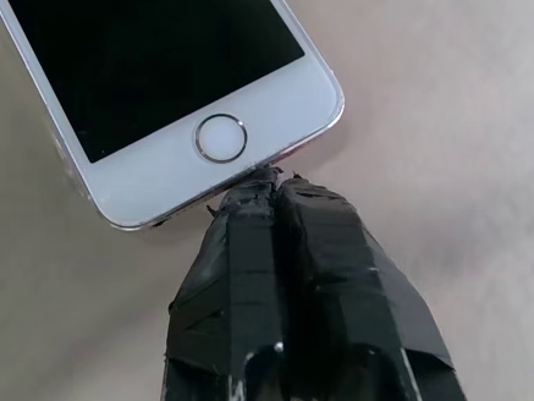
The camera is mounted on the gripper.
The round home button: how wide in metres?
0.011 meters

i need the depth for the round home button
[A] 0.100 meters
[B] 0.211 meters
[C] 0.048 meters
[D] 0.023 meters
A

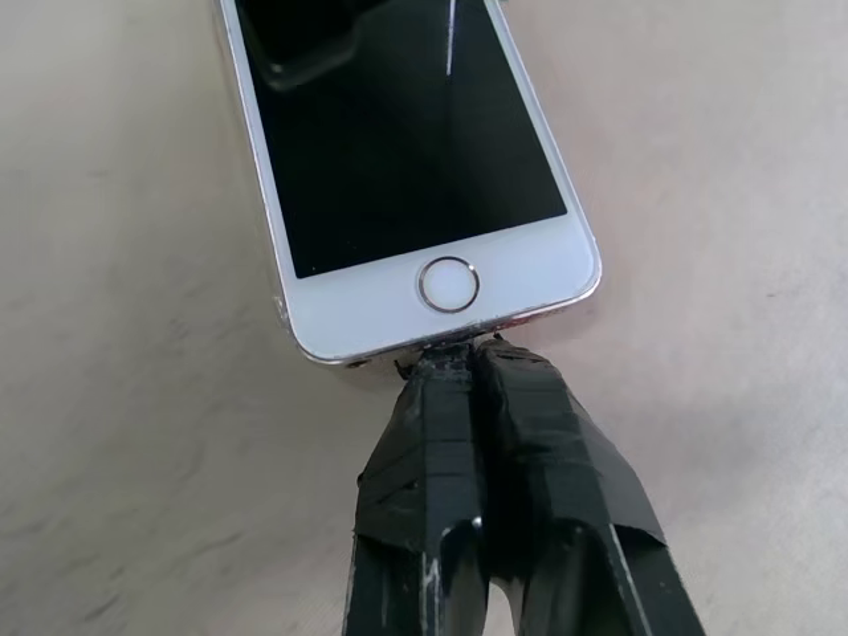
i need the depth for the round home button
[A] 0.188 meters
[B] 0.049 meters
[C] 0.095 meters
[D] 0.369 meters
C

